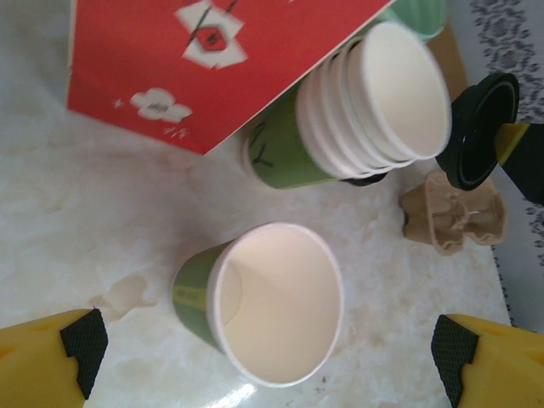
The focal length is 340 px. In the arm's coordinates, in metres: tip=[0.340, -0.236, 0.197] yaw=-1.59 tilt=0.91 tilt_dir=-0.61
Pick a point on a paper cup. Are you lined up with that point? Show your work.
Paper cup: at (276, 297)
Going straight down, the gripper lands at: (120, 307)
Gap right in the picture ≈ 0.095 m
Gap up in the picture ≈ 0.007 m
Picture right, in the arm's axes = (cos(yaw), sin(yaw)) = (cos(-1.59), sin(-1.59)) = (-0.019, -1.000)
Picture up, in the arm's axes = (-sin(yaw), cos(yaw)) = (1.000, -0.019)
Move = gap right · picture right + gap up · picture up = 0.095 · (-0.019, -1.000) + 0.007 · (1.000, -0.019) = (0.005, -0.095) m
Goal = tip + move = (0.340, -0.236) + (0.005, -0.095) = (0.345, -0.331) m
Length of the move = √(0.005² + (-0.095)²) = 0.095 m
Lined up (within 0.02 m)? 0.095 ≥ 0.02, so no
